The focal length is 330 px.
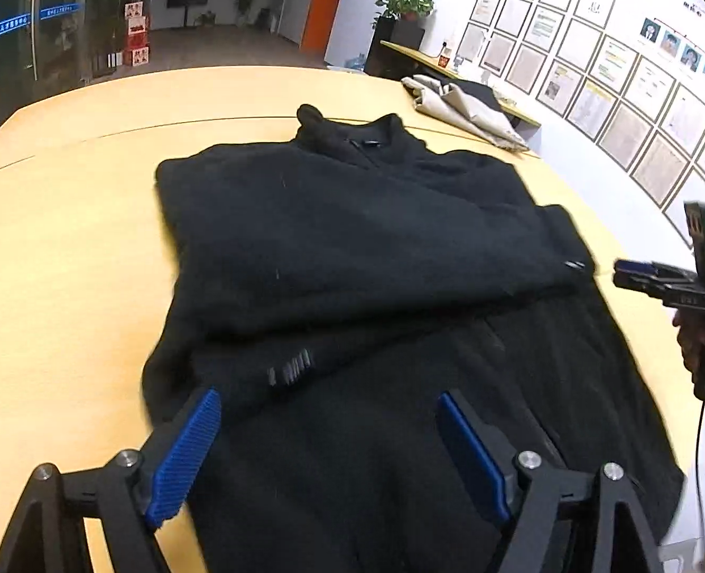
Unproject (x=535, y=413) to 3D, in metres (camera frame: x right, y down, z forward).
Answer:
(0.144, 0.095, 0.211)

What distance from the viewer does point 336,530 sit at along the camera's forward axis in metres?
0.128

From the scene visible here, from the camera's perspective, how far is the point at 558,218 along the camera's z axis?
0.433 metres

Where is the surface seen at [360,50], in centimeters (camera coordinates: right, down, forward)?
(15.7, -296.1, 332.5)

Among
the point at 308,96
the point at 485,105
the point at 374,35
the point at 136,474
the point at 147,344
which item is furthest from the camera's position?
the point at 374,35

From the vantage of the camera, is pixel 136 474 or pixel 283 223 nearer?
pixel 136 474

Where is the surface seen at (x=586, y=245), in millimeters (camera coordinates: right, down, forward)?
(357, -67, 402)

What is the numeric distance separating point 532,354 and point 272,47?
5.752 meters

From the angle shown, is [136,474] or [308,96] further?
[308,96]

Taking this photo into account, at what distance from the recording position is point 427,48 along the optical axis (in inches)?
95.13

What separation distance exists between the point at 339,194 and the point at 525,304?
213 millimetres

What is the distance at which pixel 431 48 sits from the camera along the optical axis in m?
2.367

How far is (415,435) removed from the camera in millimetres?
176

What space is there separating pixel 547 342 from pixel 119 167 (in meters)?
0.492

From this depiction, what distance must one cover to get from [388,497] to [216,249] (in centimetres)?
20.1

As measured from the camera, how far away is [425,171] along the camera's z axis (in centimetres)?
41.5

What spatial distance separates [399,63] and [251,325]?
2.962 m

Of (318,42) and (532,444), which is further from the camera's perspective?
(318,42)

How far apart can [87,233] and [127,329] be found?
0.124 metres

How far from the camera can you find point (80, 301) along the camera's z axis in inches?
7.20

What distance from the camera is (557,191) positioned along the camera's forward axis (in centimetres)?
64.9

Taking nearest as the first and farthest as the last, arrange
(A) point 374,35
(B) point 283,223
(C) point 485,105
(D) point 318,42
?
(B) point 283,223, (C) point 485,105, (A) point 374,35, (D) point 318,42

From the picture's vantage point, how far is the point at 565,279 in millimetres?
331
